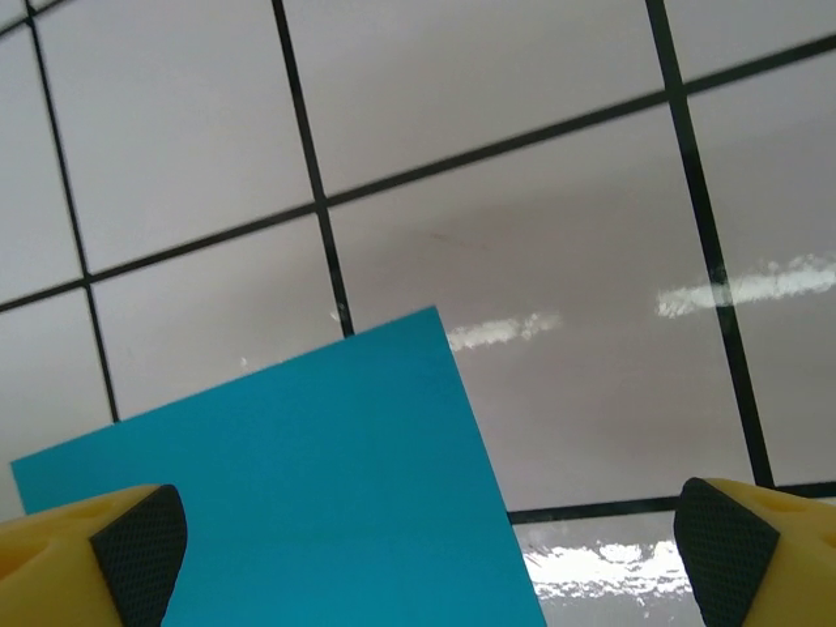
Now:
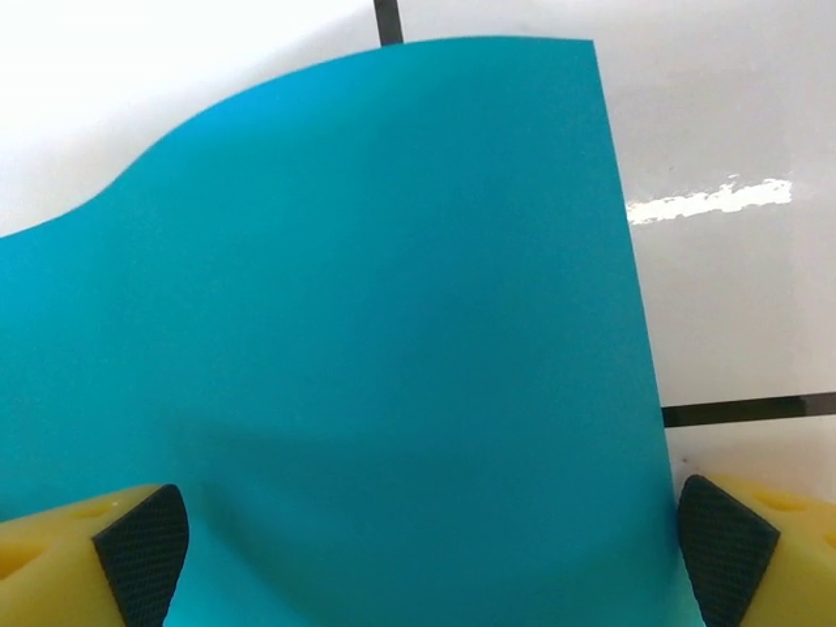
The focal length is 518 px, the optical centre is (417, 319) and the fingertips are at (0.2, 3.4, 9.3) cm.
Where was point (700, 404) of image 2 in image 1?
[533, 509]
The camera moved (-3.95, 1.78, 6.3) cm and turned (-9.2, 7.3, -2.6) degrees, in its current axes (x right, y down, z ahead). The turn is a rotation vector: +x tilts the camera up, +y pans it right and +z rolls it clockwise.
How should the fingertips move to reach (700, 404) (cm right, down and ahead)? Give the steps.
Same point in image 1: (533, 509)
Lens distortion: small
With the camera's turn undone = (533, 509) rotated by (9.2, -7.3, 2.6) degrees = (455, 420)
Parallax in x = 455 − 700 = -245 px
Pixels from centre = 455 − 417 = 38 px
Depth = (focal length × move right − pixels from centre × move ahead) / parallax = (518 × (-3.95) − 38 × 6.3) / (-245) = (-2046.1 − 239.4) / (-245) = -2285.5 / (-245) = 9.3 cm
Right of the camera = (x − centre x) × depth / focal length = (700 − 417) × 9.3 / 518 = 5.1 cm
Down from the camera = (y − centre y) × depth / focal length = (404 − 319) × 9.3 / 518 = 1.5 cm
From the fingertips = (right, down, depth) − fingertips = (5.1, 1.5, 9.3) − (0.2, 3.4, 9.3) = (4.9, -1.9, 0.0) cm
Would the fingertips close on that exact spot? maybe
